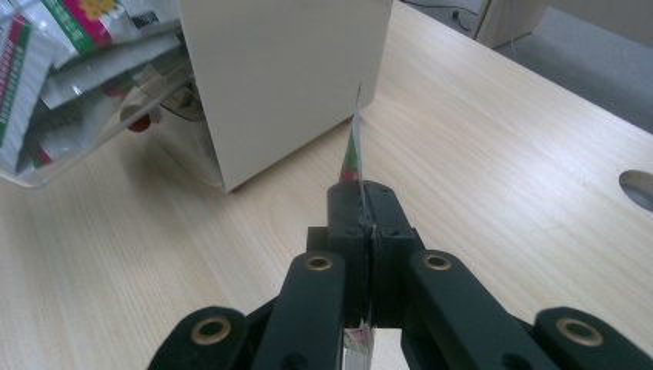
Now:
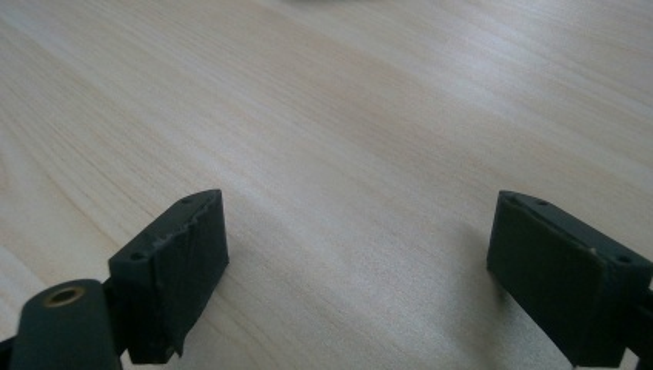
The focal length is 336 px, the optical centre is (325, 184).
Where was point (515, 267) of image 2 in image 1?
on the gripper
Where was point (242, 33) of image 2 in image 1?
out of view
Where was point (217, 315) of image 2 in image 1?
out of view
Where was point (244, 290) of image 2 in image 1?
out of view
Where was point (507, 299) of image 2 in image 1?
out of view
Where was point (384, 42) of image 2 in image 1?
out of view
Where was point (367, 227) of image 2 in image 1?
out of view
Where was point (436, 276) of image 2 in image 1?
out of view
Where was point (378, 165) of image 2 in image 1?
out of view
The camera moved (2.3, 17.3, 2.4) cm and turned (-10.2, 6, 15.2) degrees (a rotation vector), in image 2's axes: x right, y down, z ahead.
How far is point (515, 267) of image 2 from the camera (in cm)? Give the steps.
Match in image 1: it moves with the camera, so can't triangulate
Estimated depth ≈ 7.9 cm
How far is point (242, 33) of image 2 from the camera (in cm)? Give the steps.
Match in image 1: out of view, so can't triangulate
Estimated depth ≈ 15.2 cm
